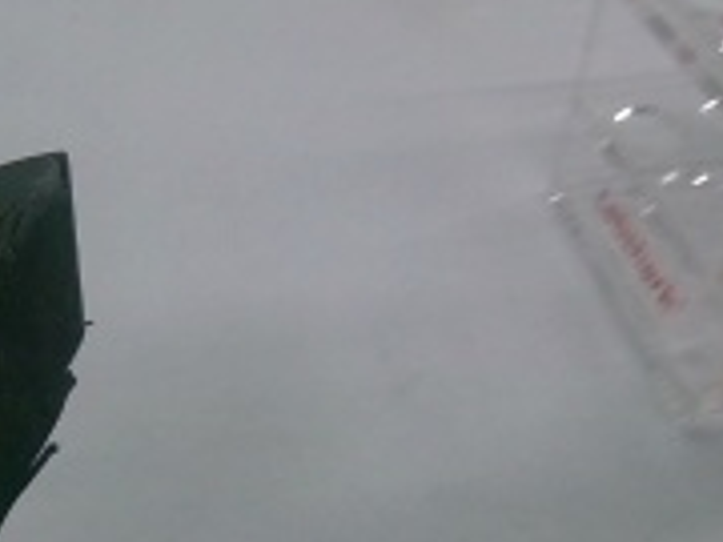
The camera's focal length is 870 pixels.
Pixel (206, 291) — depth, in m?
0.212

Which is further off, pixel (230, 343) or pixel (475, 102)?
pixel (475, 102)

Camera-to-pixel (126, 327) range, in m?
0.204

What's the depth of pixel (399, 287) in this frame, in m?
0.216

What is the depth value of pixel (720, 459), in m?
0.189

depth of pixel (624, 403)
Give it in m.
0.198

In the actual world, pixel (624, 403) is how far from pixel (475, 102), in m?
0.109

